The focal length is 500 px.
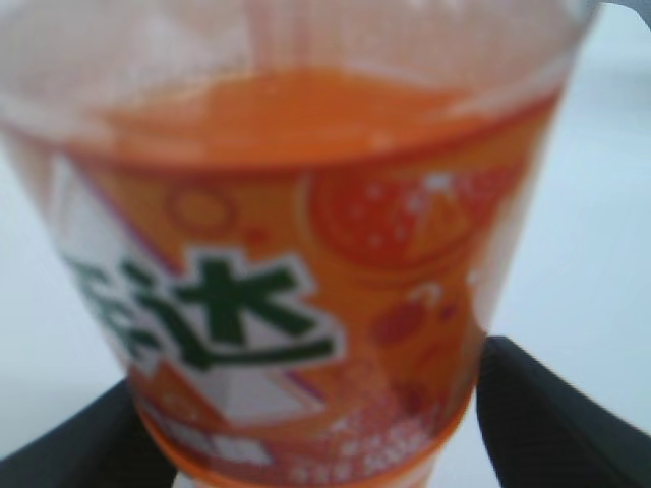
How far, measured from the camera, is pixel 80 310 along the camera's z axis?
217 millimetres

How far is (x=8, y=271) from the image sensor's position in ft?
0.763

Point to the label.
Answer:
(306,255)

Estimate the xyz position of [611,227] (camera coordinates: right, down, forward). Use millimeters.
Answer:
(145, 0, 255)

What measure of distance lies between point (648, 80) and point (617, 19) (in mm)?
110

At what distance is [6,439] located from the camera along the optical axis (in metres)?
0.175

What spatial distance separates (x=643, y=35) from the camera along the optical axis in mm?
416

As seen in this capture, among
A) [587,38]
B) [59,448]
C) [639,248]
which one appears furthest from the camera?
[587,38]

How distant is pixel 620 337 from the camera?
207 mm

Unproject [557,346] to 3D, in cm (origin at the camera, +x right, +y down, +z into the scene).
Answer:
(9.4, 4.8, 20.5)

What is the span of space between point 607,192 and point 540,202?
3.9 cm

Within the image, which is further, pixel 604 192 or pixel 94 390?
pixel 604 192

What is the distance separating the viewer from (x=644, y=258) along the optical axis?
0.784 feet

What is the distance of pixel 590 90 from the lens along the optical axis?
0.352m

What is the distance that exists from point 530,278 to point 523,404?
0.498 ft

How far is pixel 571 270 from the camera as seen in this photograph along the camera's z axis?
9.22 inches

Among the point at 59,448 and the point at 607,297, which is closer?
the point at 59,448

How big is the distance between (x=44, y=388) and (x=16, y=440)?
0.020 metres
